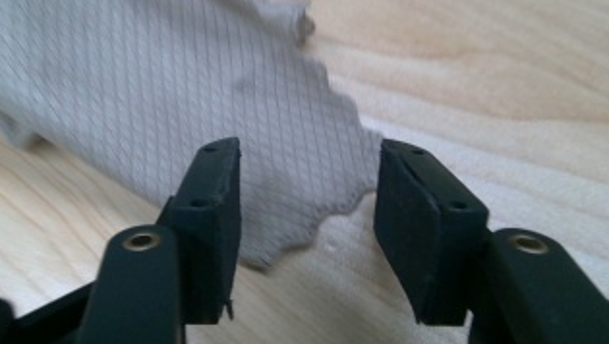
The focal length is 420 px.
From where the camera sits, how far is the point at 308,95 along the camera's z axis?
10.9 cm

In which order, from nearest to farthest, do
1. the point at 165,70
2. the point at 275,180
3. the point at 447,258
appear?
the point at 447,258, the point at 275,180, the point at 165,70

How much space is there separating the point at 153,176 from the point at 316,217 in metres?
0.042

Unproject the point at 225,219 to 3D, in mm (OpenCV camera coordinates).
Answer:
(-14, 8, 72)

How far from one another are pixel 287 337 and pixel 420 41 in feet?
0.322

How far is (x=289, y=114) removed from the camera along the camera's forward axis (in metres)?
0.105

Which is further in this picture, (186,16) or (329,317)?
(186,16)

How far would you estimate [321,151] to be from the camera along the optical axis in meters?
0.102

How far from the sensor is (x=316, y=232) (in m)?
0.108

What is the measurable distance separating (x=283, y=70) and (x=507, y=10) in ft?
0.271

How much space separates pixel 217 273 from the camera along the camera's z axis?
0.069 metres

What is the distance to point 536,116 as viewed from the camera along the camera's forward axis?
4.91 inches

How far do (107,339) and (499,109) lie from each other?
11.8 centimetres

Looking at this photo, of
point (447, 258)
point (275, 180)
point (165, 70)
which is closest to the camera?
point (447, 258)

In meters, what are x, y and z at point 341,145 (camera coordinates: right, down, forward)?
(0.009, -0.006, 0.103)

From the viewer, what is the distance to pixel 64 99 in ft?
0.390

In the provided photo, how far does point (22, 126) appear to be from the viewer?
123mm

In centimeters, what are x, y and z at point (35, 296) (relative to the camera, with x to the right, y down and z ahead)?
(-7.0, 3.3, 10.5)

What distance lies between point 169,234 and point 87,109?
7.3cm

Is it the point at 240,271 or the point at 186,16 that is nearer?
the point at 240,271

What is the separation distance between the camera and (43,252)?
0.110 metres

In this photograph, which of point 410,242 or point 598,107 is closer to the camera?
point 410,242

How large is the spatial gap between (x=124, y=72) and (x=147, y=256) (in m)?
0.081
